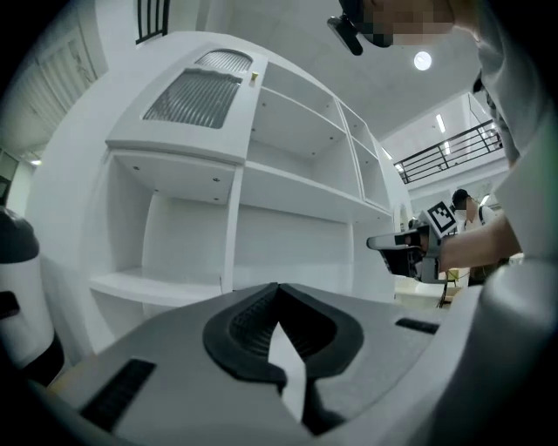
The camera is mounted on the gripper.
**Question:** What's the length of the vector from pixel 307,265 to pixel 323,179? Measure in mm. Just the number.
**Answer:** 411

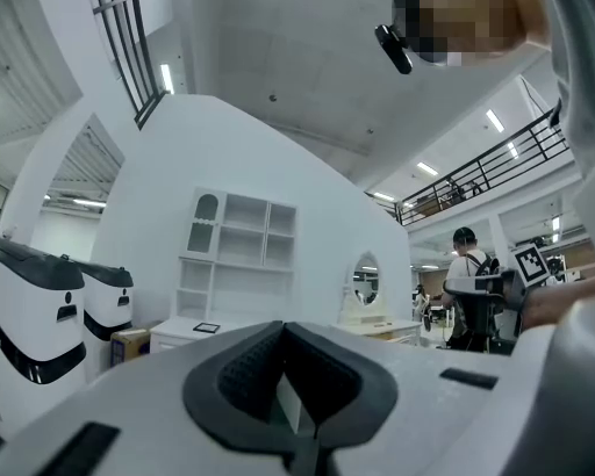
**Question:** What's the length of the vector from pixel 359,268 to pixel 385,247? Measure in mm. Just the number.
**Answer:** 593

